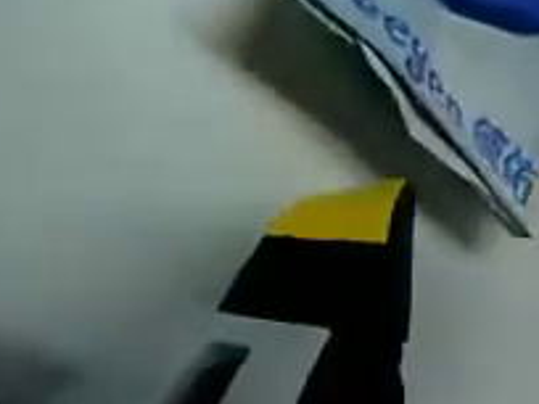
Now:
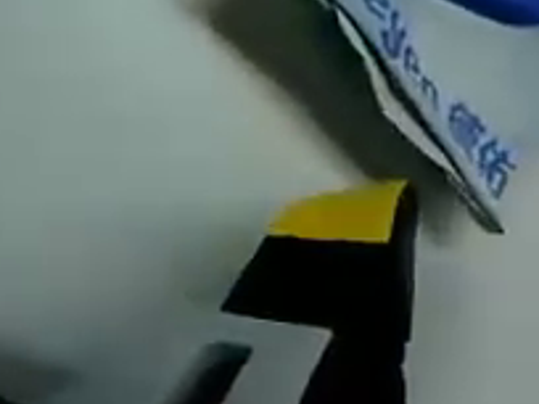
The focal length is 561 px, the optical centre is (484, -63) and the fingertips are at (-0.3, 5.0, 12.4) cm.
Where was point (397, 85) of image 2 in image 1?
[423, 108]
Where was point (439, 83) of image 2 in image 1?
[462, 101]
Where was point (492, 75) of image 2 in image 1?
[512, 86]
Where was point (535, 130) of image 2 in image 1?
out of view
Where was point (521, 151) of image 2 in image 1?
out of view
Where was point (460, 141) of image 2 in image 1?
[486, 154]
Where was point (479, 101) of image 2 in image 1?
[500, 113]
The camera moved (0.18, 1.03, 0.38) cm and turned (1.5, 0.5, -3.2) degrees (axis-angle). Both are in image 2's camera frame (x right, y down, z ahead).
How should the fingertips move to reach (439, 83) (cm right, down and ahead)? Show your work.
Same point in image 1: (462, 101)
Lens distortion: too large to triangulate
Depth ~ 14.9 cm
Right of the camera = (x - centre x) * depth / focal length = (439 - 484) * 14.9 / 561 = -1.2 cm
Down from the camera = (y - centre y) * depth / focal length = (83 - (-63)) * 14.9 / 561 = 3.9 cm
Offset = (right, down, depth) - fingertips = (-1.2, 3.9, 14.9) - (-0.3, 5.0, 12.4) = (-0.9, -1.1, 2.5) cm
Between the fingers? no
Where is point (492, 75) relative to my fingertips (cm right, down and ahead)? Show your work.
Same point in image 1: (512, 86)
Lens distortion: too large to triangulate
Depth ~ 17.0 cm
Right of the camera = (x - centre x) * depth / focal length = (492 - 484) * 17.0 / 561 = 0.2 cm
Down from the camera = (y - centre y) * depth / focal length = (75 - (-63)) * 17.0 / 561 = 4.2 cm
Offset = (right, down, depth) - fingertips = (0.2, 4.2, 17.0) - (-0.3, 5.0, 12.4) = (0.5, -0.8, 4.6) cm
Between the fingers? no
